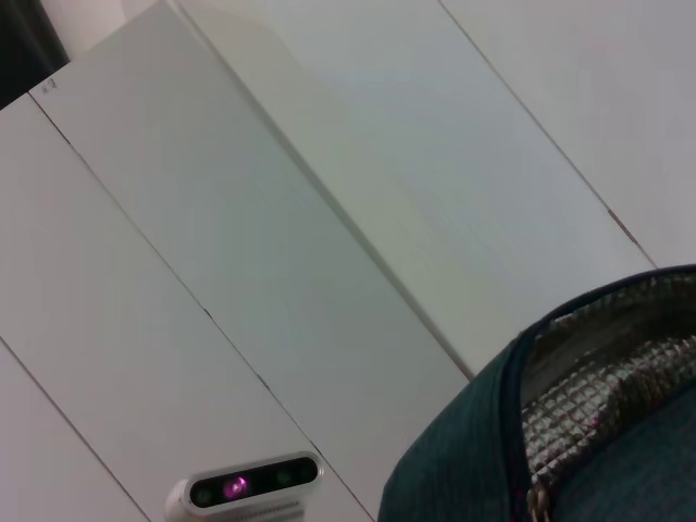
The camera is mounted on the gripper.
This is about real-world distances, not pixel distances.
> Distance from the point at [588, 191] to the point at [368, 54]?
Best guess: 32.3 cm.
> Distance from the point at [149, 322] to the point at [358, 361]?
Best guess: 41.6 cm.
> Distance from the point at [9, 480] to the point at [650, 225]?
Best guess: 117.5 cm.
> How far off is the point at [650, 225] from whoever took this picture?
Looks like 60.1 cm.
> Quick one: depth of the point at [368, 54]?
Maybe 80.1 cm.
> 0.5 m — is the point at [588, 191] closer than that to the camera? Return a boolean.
false
